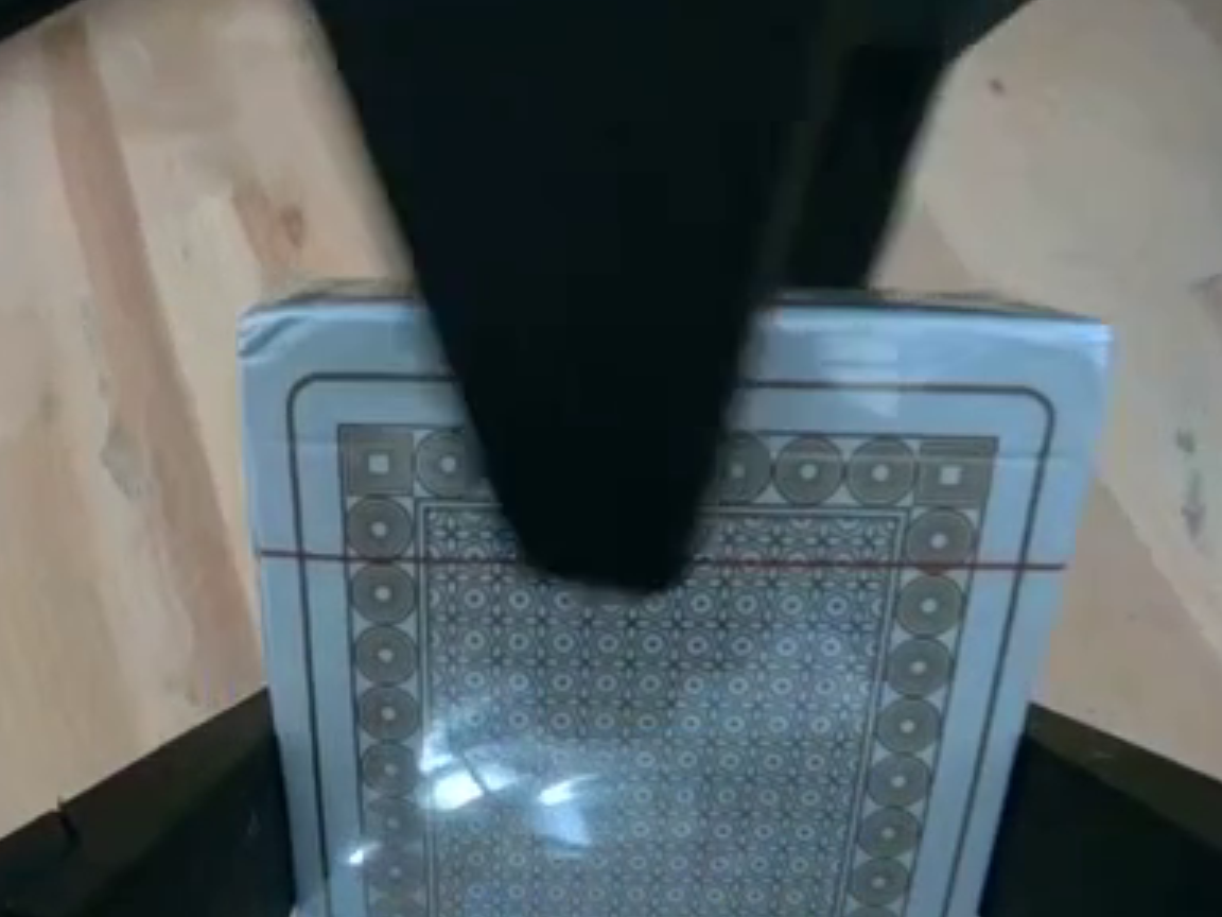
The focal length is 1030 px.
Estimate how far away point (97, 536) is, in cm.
33.6
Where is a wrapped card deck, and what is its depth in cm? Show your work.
Pixel: (673, 762)
Endpoints: (272, 698), (1029, 698)
Span in the image = 1029 - 272 = 757 px
True span ≈ 6.3 cm
Distance = focal length · true span / span in the image = 1030 · 6.3 / 757 = 8.6 cm
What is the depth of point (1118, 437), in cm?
26.9
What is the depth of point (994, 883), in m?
0.09
